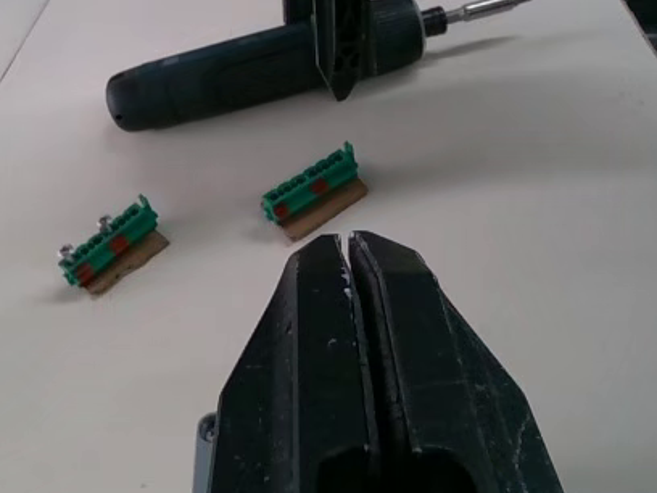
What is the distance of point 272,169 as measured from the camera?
0.315 meters

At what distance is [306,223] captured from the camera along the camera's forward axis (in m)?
0.285

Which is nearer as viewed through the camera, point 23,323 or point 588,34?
point 23,323

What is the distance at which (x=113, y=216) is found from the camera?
310mm

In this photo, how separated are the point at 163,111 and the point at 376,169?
119 mm

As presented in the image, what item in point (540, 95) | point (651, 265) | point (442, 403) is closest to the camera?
point (442, 403)

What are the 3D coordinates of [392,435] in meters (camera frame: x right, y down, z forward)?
(0.006, 0.018, 0.063)

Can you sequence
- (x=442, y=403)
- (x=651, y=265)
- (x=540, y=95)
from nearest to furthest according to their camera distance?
(x=442, y=403)
(x=651, y=265)
(x=540, y=95)

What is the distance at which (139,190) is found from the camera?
320 mm

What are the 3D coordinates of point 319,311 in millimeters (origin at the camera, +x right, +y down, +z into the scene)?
(-1, 7, 72)

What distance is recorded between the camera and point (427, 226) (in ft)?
0.915

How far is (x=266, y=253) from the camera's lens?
282 mm

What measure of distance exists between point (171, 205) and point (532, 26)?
0.735ft

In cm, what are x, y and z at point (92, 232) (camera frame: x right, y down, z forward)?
(-11.6, -0.7, 30.5)

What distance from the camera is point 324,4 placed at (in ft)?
0.868

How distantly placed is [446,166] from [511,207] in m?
0.037

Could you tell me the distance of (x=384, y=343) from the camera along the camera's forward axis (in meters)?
0.070

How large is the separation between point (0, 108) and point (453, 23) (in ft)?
0.950

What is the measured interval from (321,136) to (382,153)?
0.035 metres

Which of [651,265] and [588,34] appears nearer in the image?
[651,265]

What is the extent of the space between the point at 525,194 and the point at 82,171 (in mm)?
227

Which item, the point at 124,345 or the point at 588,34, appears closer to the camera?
the point at 124,345

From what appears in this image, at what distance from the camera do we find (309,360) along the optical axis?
2.61 inches
